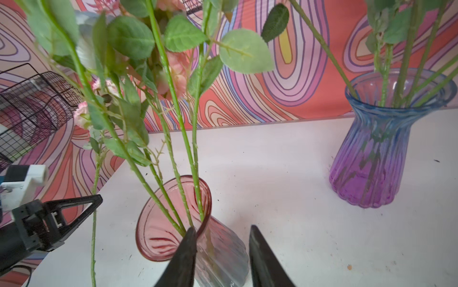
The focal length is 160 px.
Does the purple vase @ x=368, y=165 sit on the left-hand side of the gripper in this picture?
No.

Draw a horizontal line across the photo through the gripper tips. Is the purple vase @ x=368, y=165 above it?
Yes.

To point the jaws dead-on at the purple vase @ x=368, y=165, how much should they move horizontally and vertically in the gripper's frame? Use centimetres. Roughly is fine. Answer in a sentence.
Go 25 centimetres to the right and 6 centimetres down.

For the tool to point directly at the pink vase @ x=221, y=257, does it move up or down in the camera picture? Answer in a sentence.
Nudge it down.

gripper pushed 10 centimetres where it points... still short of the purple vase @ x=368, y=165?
Yes.

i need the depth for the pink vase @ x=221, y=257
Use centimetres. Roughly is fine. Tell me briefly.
Roughly 23 centimetres.

